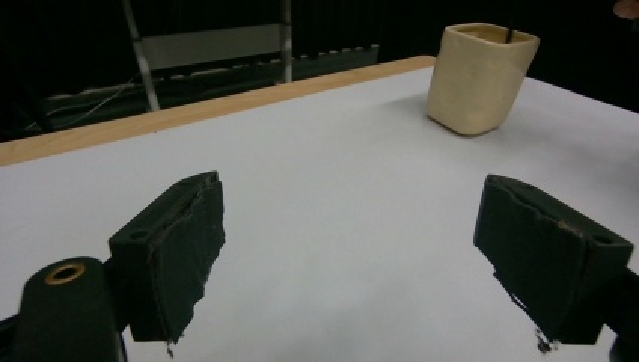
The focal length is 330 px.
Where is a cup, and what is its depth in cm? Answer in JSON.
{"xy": [483, 64], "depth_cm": 34.3}
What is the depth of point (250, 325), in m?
0.200
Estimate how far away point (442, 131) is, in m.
0.408
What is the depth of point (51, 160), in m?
0.321
